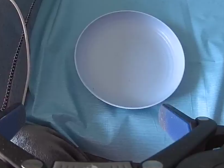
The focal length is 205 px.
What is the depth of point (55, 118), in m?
0.31
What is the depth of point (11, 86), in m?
0.31
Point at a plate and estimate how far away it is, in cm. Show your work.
Location: (130, 61)
Opposite edges: (75, 47), (183, 72)
Size in the image = √((183 − 75)² + (72 − 47)²) = 111 px
True size ≈ 20.0 cm
Distance from the camera = focal length × true size ÷ size in the image = 205 × 20.0 ÷ 111 = 36.9 cm
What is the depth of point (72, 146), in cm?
30.1
